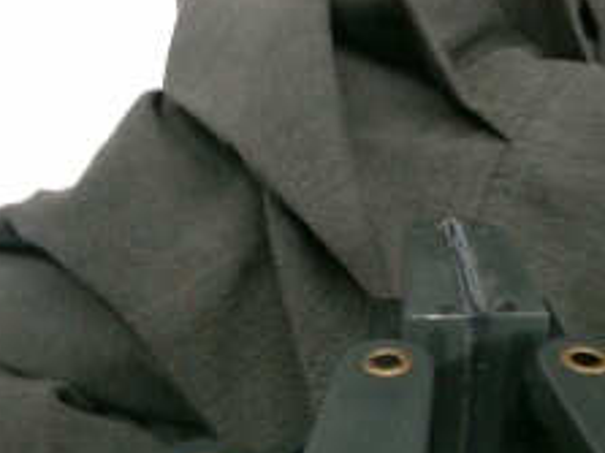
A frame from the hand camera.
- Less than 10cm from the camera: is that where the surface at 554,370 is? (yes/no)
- yes
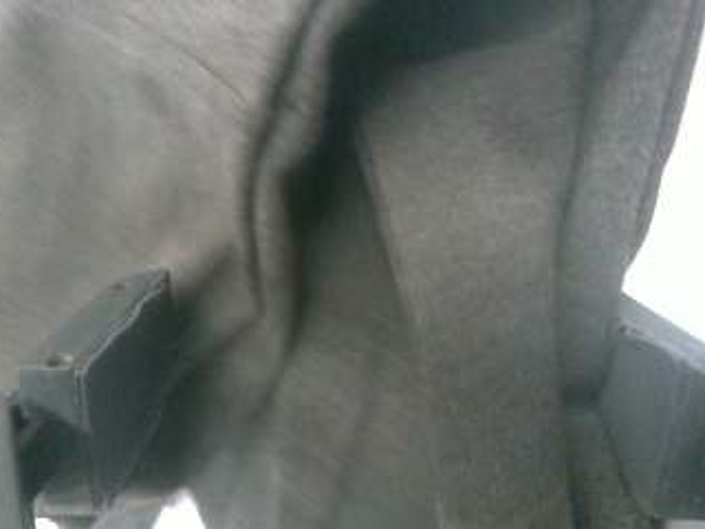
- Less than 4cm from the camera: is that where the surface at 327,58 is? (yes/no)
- no
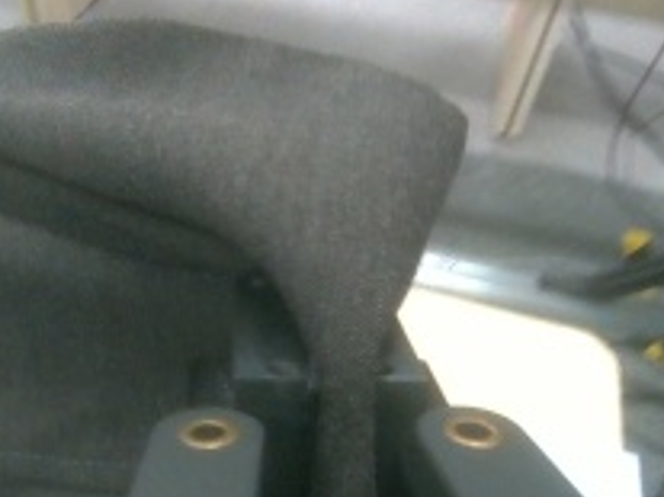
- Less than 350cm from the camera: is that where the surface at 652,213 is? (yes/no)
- yes
